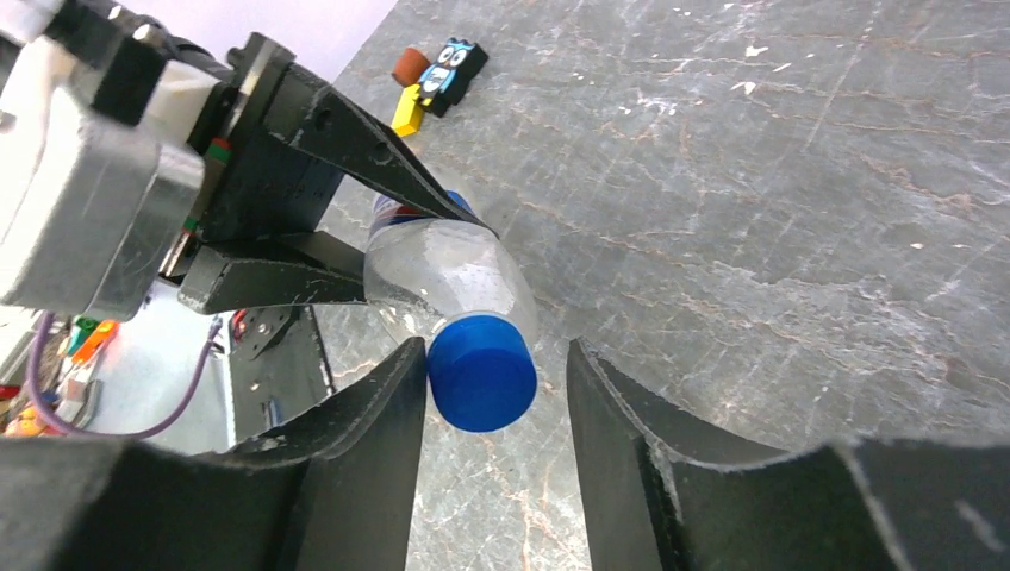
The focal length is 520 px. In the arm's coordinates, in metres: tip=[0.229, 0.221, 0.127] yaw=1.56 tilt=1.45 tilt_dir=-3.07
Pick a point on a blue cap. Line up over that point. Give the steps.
Blue cap: at (481, 371)
Going straight down, the gripper lands at: (649, 433)
Error right in the picture ≈ 0.002 m
Error up in the picture ≈ -0.012 m (measured in the arm's xy plane; from this camera angle, the point appears above the landing spot)
Picture right, in the arm's axes = (cos(yaw), sin(yaw)) = (cos(1.56), sin(1.56)) = (0.011, 1.000)
Picture up, in the arm's axes = (-sin(yaw), cos(yaw)) = (-1.000, 0.011)
Move = error right * picture right + error up * picture up = 0.002 * (0.011, 1.000) + (-0.012) * (-1.000, 0.011) = (0.012, 0.002) m
Target = tip + move = (0.229, 0.221) + (0.012, 0.002) = (0.241, 0.223) m
Length of the move = sqrt(0.012^2 + 0.002^2) = 0.012 m
Lined up already (within 0.02 m)? 0.012 < 0.02, so yes
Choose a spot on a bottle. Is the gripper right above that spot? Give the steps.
Bottle: at (447, 290)
Going straight down, the gripper lands at: (649, 433)
Error right in the picture ≈ -0.017 m
Error up in the picture ≈ 0.023 m
Picture right, in the arm's axes = (cos(yaw), sin(yaw)) = (cos(1.56), sin(1.56)) = (0.011, 1.000)
Picture up, in the arm's axes = (-sin(yaw), cos(yaw)) = (-1.000, 0.011)
Move = error right * picture right + error up * picture up = -0.017 * (0.011, 1.000) + 0.023 * (-1.000, 0.011) = (-0.023, -0.017) m
Target = tip + move = (0.229, 0.221) + (-0.023, -0.017) = (0.206, 0.204) m
Length of the move = sqrt((-0.023)^2 + (-0.017)^2) = 0.029 m
Lined up (within 0.02 m)? 0.029 >= 0.02, so no
